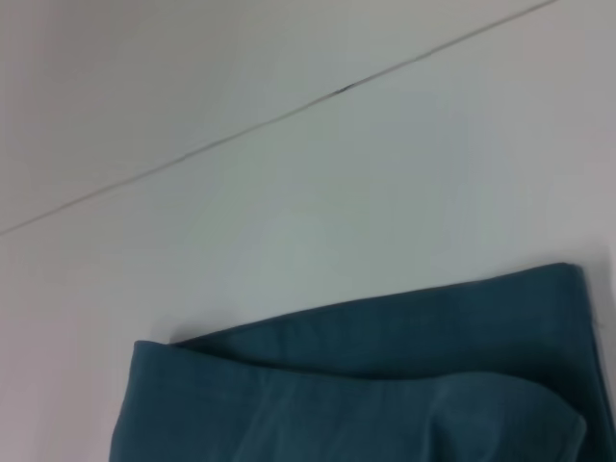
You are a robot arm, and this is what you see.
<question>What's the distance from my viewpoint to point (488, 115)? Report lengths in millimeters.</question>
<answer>292 millimeters.</answer>
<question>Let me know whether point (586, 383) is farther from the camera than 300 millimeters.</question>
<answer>Nope.</answer>
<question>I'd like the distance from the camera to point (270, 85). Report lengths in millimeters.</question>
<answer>407 millimeters.</answer>
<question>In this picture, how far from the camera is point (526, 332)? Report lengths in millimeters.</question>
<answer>235 millimeters.</answer>
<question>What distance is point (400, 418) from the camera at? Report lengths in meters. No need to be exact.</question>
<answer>0.25 meters.</answer>
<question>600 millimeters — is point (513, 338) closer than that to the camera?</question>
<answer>Yep.</answer>
